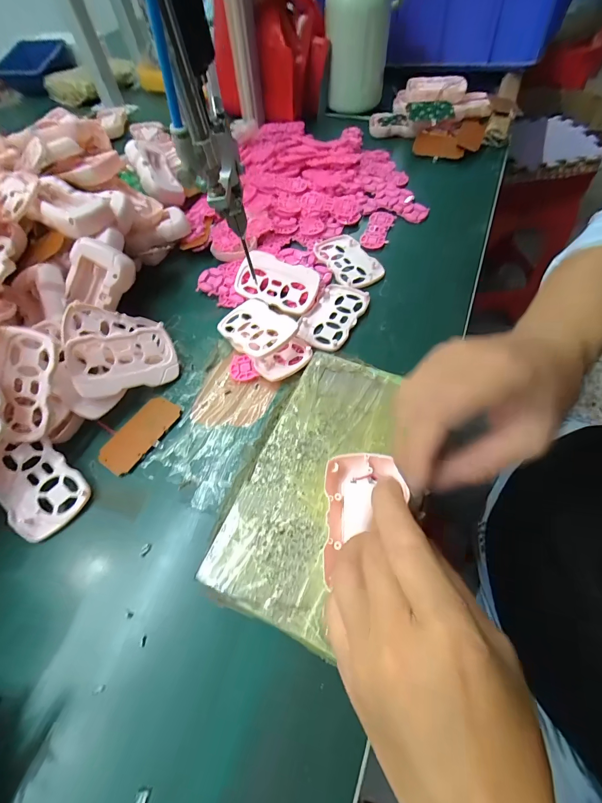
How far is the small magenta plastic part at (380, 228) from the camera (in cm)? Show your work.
Edges: (386, 211), (369, 250)
Real size ≈ 5.4 cm
Size in the image = √((386 - 369)² + (250 - 211)²) = 43 px
Focal length ≈ 340 px
Distance = focal length × real size / size in the image = 340 × 5.4 / 43 = 42.7 cm
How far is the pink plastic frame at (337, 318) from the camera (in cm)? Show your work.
Edges: (356, 289), (313, 348)
Real size ≈ 7.8 cm
Size in the image = √((356 - 313)² + (348 - 289)²) = 73 px
Distance = focal length × real size / size in the image = 340 × 7.8 / 73 = 36.3 cm
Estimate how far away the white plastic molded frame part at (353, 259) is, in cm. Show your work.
Edges: (328, 238), (368, 286)
Real size ≈ 7.3 cm
Size in the image = √((368 - 328)² + (286 - 238)²) = 62 px
Distance = focal length × real size / size in the image = 340 × 7.3 / 62 = 40.0 cm
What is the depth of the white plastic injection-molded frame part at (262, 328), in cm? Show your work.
Edges: (235, 350), (276, 311)
Real size ≈ 5.6 cm
Size in the image = √((276 - 235)² + (350 - 311)²) = 57 px
Distance = focal length × real size / size in the image = 340 × 5.6 / 57 = 33.4 cm
